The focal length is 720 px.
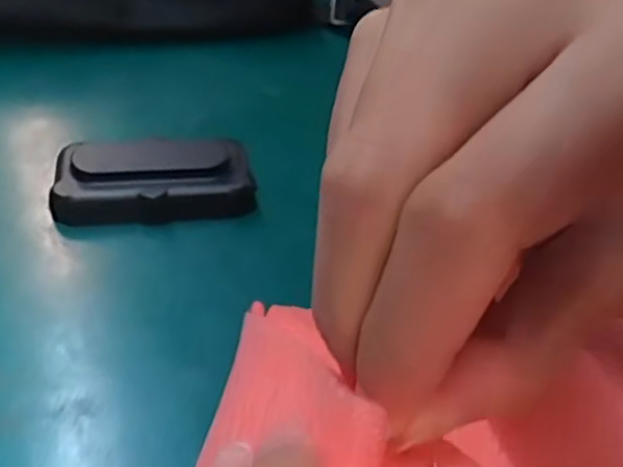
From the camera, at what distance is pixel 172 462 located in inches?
12.24

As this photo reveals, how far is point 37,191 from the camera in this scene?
0.420 metres

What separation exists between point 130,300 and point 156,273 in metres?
0.022

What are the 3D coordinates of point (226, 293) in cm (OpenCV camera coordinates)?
(-4.4, 3.1, 37.6)

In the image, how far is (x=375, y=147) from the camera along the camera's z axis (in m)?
0.106

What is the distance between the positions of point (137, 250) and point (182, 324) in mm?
54

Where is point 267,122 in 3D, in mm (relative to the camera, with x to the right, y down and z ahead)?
(-27, -69, 453)

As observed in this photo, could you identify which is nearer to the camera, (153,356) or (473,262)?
(473,262)

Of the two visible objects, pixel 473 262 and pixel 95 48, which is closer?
pixel 473 262

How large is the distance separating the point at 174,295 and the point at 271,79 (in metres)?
0.177

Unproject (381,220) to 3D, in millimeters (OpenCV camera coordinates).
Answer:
(10, -2, 105)

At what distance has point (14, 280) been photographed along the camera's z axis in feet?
1.207

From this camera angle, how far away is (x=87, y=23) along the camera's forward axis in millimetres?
486

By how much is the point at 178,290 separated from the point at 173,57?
0.626 feet

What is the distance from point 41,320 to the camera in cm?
34.9

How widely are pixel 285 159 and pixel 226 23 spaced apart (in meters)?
0.130

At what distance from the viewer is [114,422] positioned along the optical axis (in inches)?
12.42

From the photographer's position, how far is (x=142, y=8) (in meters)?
0.495

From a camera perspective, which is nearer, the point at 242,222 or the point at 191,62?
the point at 242,222

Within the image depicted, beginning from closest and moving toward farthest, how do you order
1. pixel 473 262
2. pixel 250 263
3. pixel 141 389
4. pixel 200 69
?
pixel 473 262
pixel 141 389
pixel 250 263
pixel 200 69

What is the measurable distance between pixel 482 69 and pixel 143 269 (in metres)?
0.293

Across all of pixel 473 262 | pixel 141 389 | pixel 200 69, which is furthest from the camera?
pixel 200 69

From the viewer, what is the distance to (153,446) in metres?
0.313
